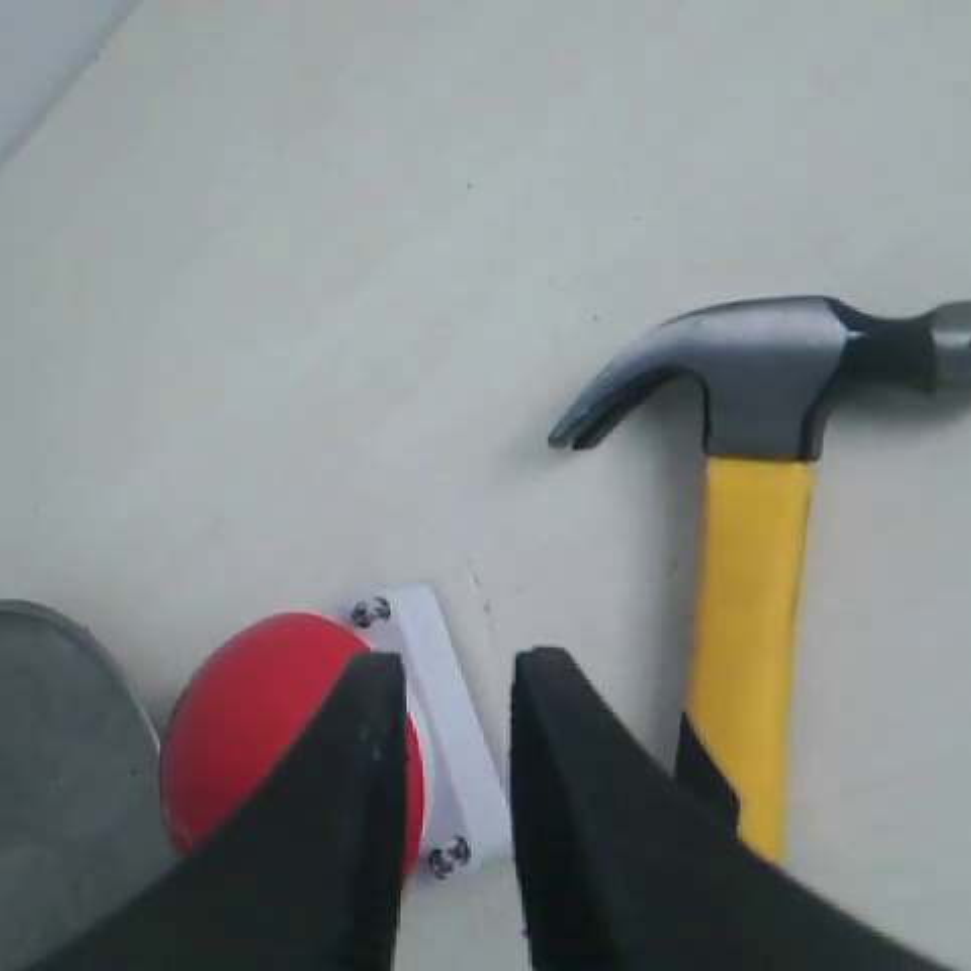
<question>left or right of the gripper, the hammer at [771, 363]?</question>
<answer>From what I can see, right.</answer>
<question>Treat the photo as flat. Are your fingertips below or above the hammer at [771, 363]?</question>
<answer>In the photo, the fingertips are below the hammer at [771, 363].</answer>
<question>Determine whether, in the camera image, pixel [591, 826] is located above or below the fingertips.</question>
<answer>Pixel [591, 826] appears below the fingertips in the camera image.</answer>
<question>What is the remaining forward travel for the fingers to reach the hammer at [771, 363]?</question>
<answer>12.9 cm along the approach axis.</answer>
